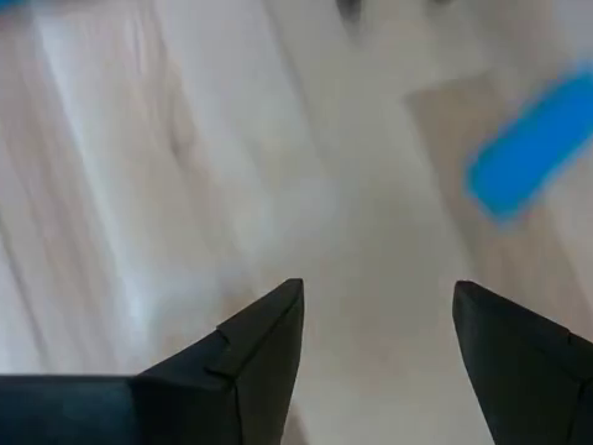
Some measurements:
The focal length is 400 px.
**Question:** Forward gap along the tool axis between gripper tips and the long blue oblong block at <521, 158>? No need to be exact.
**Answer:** Close to 8 centimeters.

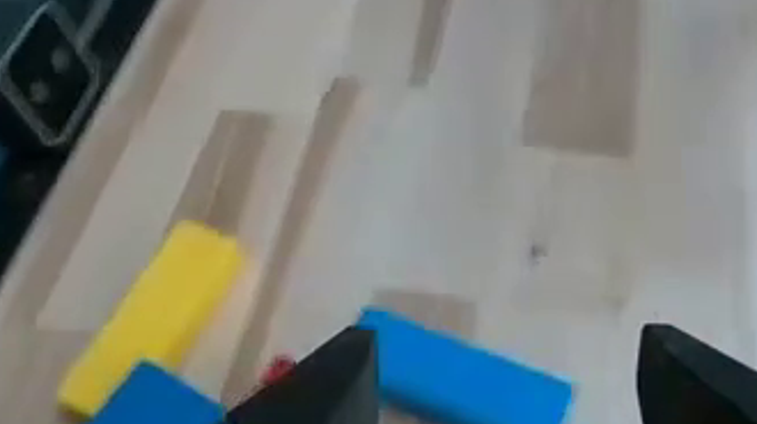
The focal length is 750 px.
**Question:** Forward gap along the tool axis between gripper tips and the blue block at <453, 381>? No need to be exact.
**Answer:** Close to 11 centimeters.

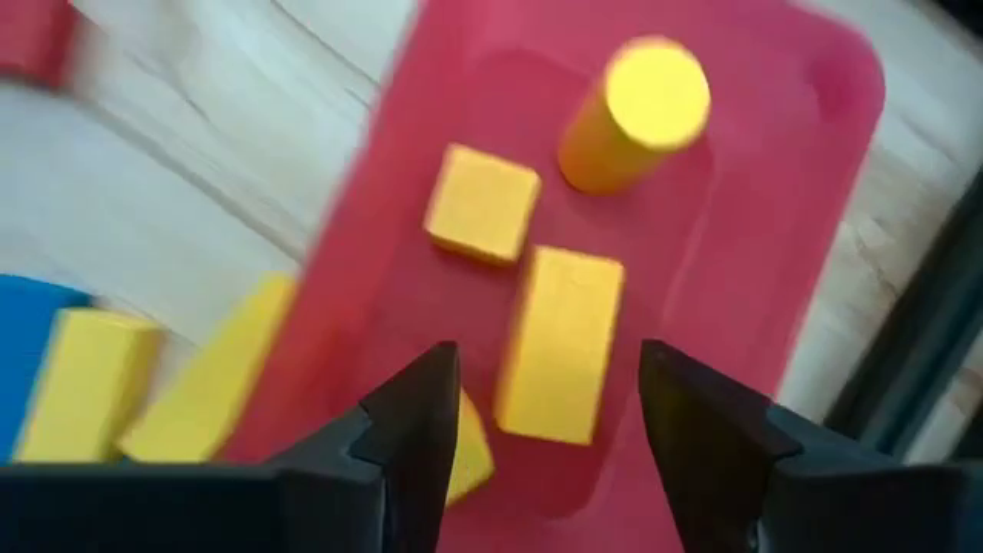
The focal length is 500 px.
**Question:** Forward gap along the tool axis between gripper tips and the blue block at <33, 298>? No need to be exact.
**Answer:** Close to 5 centimeters.

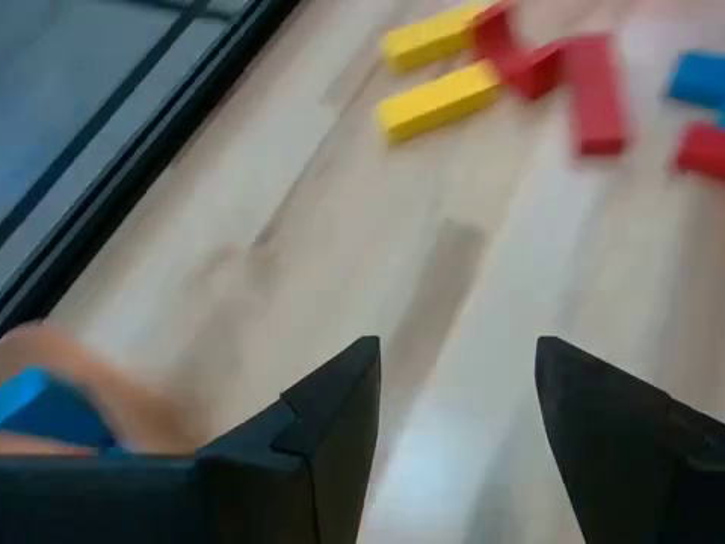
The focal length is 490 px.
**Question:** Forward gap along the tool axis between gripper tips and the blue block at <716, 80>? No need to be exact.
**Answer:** Close to 21 centimeters.

